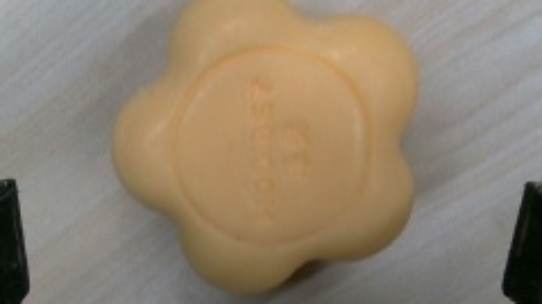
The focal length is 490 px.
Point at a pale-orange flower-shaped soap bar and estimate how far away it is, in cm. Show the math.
Pixel: (259, 134)
Opposite edges: (114, 133), (399, 146)
Size in pixels = √((399 - 114)² + (146 - 133)²) = 285 px
True size ≈ 5.7 cm
Depth = focal length · true size / size in pixels = 490 · 5.7 / 285 = 9.8 cm
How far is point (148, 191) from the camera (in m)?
0.100
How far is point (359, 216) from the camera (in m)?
0.097
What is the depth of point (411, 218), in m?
0.132
